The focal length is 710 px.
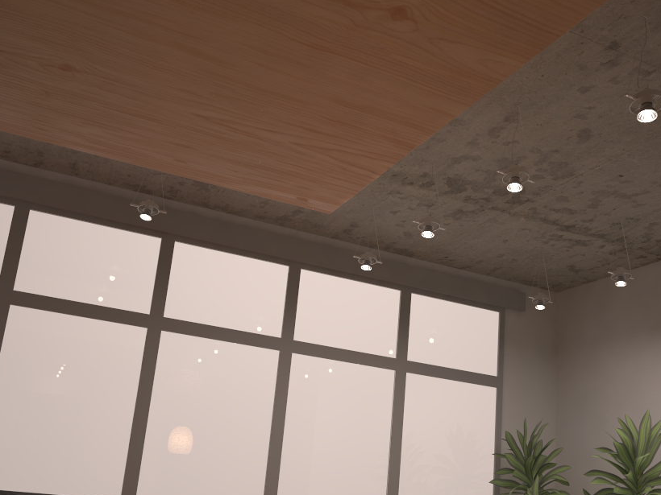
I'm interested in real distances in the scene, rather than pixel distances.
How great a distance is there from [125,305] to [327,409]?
1726 millimetres

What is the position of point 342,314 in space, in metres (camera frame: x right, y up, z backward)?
(0.09, -0.54, -5.75)

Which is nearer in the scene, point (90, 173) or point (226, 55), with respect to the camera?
point (226, 55)

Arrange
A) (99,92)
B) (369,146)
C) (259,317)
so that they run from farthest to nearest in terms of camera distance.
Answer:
1. (259,317)
2. (369,146)
3. (99,92)

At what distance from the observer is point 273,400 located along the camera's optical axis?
5.31m

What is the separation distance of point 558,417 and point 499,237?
194 centimetres

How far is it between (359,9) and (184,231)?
143 inches

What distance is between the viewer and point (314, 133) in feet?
8.58

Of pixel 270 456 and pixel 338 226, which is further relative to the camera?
pixel 338 226

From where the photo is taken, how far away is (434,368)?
19.6ft

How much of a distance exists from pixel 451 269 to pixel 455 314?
41 centimetres

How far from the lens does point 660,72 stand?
11.2ft

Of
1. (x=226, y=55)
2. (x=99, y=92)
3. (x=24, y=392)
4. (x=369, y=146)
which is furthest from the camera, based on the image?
(x=24, y=392)

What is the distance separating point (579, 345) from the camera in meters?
6.30

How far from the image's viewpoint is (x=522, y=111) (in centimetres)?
383

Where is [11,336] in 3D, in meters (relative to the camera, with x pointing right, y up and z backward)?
(-2.13, -0.59, -4.70)

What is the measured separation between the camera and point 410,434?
18.7 ft

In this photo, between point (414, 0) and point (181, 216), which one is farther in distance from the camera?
point (181, 216)

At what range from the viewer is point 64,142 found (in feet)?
9.41

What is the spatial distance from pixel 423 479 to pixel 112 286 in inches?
113

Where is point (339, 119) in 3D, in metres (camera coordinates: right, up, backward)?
(0.03, 0.44, -2.51)

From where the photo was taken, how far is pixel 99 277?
199 inches

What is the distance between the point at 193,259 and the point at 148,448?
143 cm
